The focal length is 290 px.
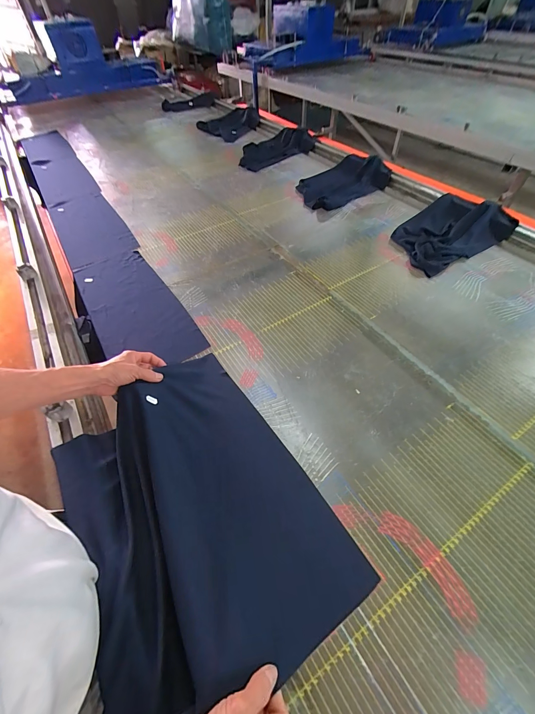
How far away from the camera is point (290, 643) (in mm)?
358

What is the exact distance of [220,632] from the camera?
366 millimetres

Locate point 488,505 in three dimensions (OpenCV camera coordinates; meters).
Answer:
(0.342, 0.229, 0.455)

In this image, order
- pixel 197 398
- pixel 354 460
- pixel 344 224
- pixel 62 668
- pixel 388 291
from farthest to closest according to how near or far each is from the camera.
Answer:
pixel 344 224, pixel 388 291, pixel 197 398, pixel 354 460, pixel 62 668

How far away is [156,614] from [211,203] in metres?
1.177

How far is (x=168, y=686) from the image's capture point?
1.070ft

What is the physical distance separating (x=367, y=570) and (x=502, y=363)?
0.505 m

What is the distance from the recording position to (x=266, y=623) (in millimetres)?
372

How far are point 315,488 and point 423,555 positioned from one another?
170 millimetres

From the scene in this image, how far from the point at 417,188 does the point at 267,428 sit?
1129 mm

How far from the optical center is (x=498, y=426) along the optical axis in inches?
21.16

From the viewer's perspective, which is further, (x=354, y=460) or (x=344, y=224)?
(x=344, y=224)

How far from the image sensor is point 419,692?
339 millimetres

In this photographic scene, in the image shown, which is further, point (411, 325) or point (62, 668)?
point (411, 325)

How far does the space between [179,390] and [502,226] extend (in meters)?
1.063

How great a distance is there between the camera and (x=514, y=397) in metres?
0.574

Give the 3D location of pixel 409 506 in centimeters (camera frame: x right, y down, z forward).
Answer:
(22.1, 23.1, 45.7)

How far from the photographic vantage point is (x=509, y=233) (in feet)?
2.964

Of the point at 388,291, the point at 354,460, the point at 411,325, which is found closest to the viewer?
the point at 354,460

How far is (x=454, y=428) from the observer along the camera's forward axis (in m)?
0.533

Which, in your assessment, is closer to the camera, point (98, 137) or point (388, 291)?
point (388, 291)

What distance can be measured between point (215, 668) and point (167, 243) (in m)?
0.983

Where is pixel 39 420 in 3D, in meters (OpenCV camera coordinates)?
(-1.077, 0.298, 1.393)
